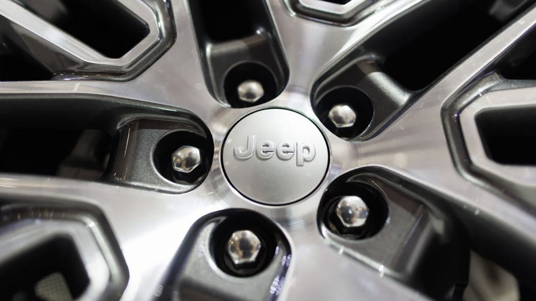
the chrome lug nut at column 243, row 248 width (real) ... 2.2 cm
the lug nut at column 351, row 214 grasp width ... 2.2 cm
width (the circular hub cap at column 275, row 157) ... 6.2 cm
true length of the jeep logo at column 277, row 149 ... 4.9 cm
